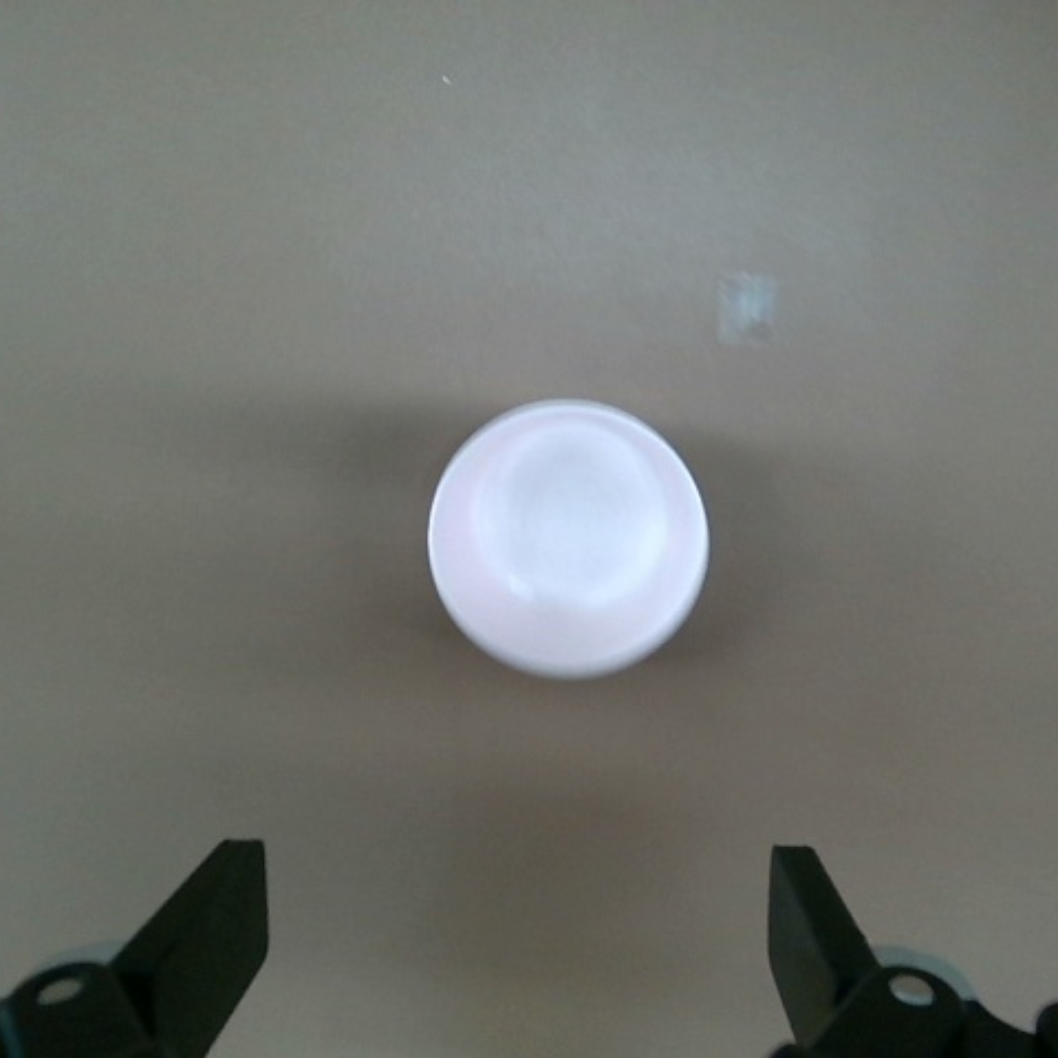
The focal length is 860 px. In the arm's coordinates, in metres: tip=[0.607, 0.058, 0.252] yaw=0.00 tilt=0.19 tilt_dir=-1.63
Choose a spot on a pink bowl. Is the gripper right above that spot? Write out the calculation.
Pink bowl: pixel (569, 536)
Spot straight below the gripper: (557, 526)
Error right in the picture ≈ 0.005 m
Error up in the picture ≈ -0.006 m
Picture right, in the arm's axes = (cos(yaw), sin(yaw)) = (cos(0.00), sin(0.00)) = (1.000, 0.000)
Picture up, in the arm's axes = (-sin(yaw), cos(yaw)) = (0.000, 1.000)
Move = error right · picture right + error up · picture up = 0.005 · (1.000, 0.000) + (-0.006) · (0.000, 1.000) = (0.005, -0.006) m
Goal = tip + move = (0.607, 0.058) + (0.005, -0.006) = (0.612, 0.052) m
Length of the move = √(0.005² + (-0.006)²) = 0.008 m
Lined up (within 0.02 m)? 0.008 < 0.02, so yes
